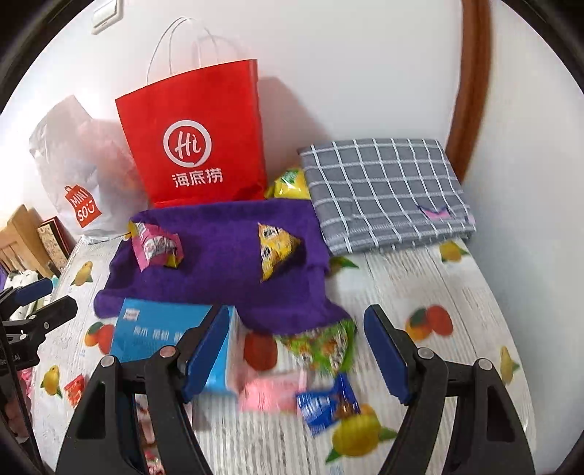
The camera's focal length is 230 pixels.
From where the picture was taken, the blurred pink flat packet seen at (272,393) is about 190 mm away.
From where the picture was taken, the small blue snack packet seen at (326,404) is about 182 mm away.
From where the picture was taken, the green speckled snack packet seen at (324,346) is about 207 mm away.
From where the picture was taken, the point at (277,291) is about 292 mm away.
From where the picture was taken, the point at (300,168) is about 416 mm away.
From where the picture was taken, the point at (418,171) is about 397 mm away.
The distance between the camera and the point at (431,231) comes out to 333 mm.
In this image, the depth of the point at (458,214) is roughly 362 mm.
